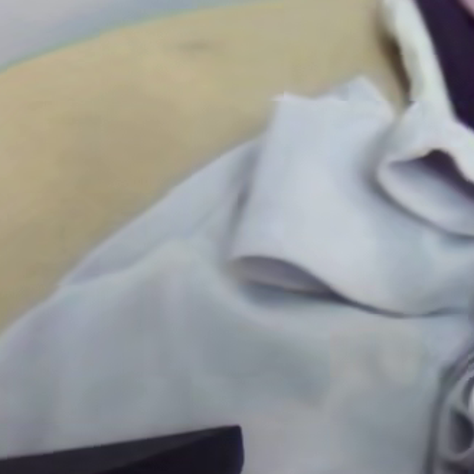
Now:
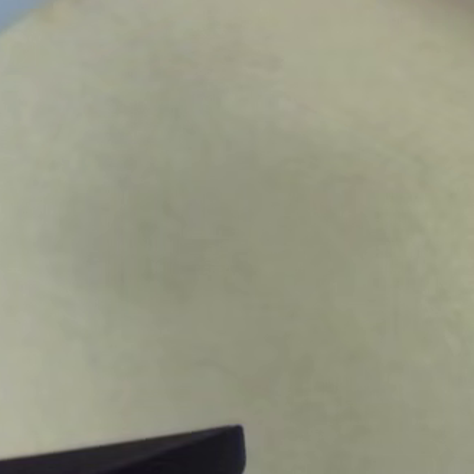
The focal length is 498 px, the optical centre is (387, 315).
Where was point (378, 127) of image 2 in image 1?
out of view
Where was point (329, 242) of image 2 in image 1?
out of view
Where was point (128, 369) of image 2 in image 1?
out of view
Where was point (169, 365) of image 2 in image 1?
out of view
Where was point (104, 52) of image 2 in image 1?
out of view
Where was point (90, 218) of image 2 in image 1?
out of view
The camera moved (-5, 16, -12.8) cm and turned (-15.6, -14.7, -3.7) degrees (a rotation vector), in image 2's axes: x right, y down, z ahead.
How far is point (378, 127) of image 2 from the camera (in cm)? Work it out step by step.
In image 1: out of view, so can't triangulate
Estimated depth ≈ 26.6 cm
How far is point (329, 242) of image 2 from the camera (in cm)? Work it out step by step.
In image 1: out of view, so can't triangulate
Estimated depth ≈ 24.0 cm
